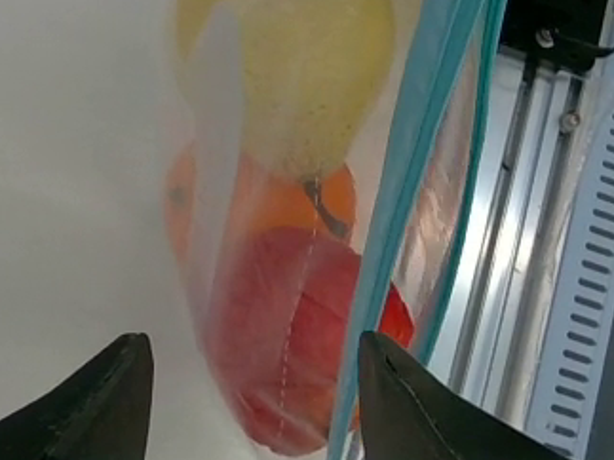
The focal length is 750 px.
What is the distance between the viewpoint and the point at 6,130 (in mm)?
395

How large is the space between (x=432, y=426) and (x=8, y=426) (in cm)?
5.5

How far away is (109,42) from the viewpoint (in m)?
0.42

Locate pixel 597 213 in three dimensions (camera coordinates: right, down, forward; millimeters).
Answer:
(174, -9, 460)

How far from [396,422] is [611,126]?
0.41 m

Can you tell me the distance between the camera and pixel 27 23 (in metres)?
0.41

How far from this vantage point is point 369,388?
0.14 m

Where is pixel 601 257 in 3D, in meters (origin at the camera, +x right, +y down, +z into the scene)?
(0.175, 0.017, 0.455)

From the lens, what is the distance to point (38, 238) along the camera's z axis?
15.27 inches

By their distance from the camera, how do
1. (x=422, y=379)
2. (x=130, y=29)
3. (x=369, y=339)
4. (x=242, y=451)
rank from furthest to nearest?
(x=130, y=29), (x=242, y=451), (x=369, y=339), (x=422, y=379)

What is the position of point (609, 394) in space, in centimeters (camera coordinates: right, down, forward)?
(17.4, 9.5, 43.9)

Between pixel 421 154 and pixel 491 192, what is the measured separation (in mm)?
328

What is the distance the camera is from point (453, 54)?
0.12 metres

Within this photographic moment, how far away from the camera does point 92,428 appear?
94 millimetres

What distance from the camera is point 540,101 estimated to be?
1.540 feet

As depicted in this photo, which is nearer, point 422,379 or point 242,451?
point 422,379

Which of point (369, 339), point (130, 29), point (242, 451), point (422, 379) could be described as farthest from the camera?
point (130, 29)

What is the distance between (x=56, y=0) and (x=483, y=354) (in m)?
0.32

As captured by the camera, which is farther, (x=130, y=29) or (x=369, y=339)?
(x=130, y=29)

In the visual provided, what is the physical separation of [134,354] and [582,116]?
406 mm

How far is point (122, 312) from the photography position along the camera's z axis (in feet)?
1.28

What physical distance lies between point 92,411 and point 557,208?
400 mm
